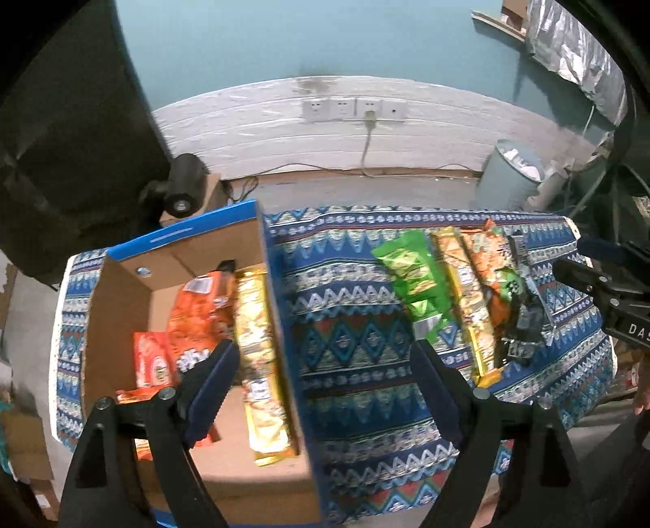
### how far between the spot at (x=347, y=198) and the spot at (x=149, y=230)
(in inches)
27.9in

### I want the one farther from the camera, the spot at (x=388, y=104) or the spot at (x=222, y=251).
The spot at (x=388, y=104)

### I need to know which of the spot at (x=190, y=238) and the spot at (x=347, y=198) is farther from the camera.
The spot at (x=347, y=198)

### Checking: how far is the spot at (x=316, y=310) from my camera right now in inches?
11.4in

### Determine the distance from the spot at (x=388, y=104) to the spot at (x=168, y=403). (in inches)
34.9in

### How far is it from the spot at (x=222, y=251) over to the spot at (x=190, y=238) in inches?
1.8in

